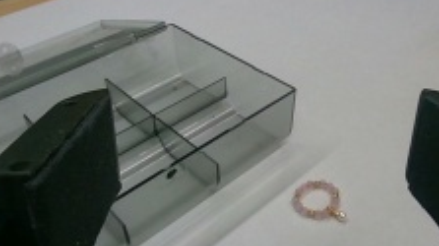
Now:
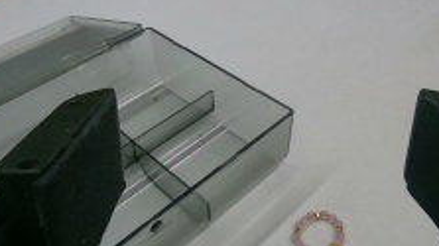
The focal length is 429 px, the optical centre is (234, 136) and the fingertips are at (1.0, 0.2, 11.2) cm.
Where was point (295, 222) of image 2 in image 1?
[296, 189]
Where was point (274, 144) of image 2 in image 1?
[278, 116]
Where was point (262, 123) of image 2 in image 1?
[267, 99]
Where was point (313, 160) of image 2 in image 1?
[317, 140]
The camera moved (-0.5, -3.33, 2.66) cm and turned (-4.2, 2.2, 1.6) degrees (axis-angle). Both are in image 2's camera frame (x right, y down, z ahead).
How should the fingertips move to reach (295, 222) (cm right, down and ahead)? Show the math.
Match in image 1: (296, 189)
Lens distortion: small
Corrected for the turn = (296, 189) rotated by (4.2, -2.2, -1.6) degrees = (280, 156)
Parallax in y = 156 - 222 = -66 px
Pixels from centre = 156 - 136 = 20 px
Depth = (focal length * move down - pixels from centre * move ahead) / parallax = (429 * (-3.33) - 20 * 2.66) / (-66) = (-1428.57 - 53.2) / (-66) = -1481.77 / (-66) = 22.5 cm
Right of the camera = (x - centre x) * depth / focal length = (295 - 234) * 22.5 / 429 = 3.2 cm
Down from the camera = (y - centre y) * depth / focal length = (222 - 136) * 22.5 / 429 = 4.5 cm
From the fingertips = (right, down, depth) - fingertips = (3.2, 4.5, 22.5) - (1.0, 0.2, 11.2) = (2.2, 4.3, 11.3) cm
Between the fingers? no
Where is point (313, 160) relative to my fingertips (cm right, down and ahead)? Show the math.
Match in image 1: (317, 140)
Lens distortion: small
Corrected for the turn = (317, 140) rotated by (4.2, -2.2, -1.6) degrees = (300, 107)
Parallax in y = 107 - 160 = -53 px
Pixels from centre = 107 - 136 = -29 px
Depth = (focal length * move down - pixels from centre * move ahead) / parallax = (429 * (-3.33) - (-29) * 2.66) / (-53) = (-1428.57 - (-77.14)) / (-53) = -1351.43 / (-53) = 25.5 cm
Right of the camera = (x - centre x) * depth / focal length = (313 - 234) * 25.5 / 429 = 4.7 cm
Down from the camera = (y - centre y) * depth / focal length = (160 - 136) * 25.5 / 429 = 1.4 cm
From the fingertips = (right, down, depth) - fingertips = (4.7, 1.4, 25.5) - (1.0, 0.2, 11.2) = (3.7, 1.2, 14.3) cm
Between the fingers? no
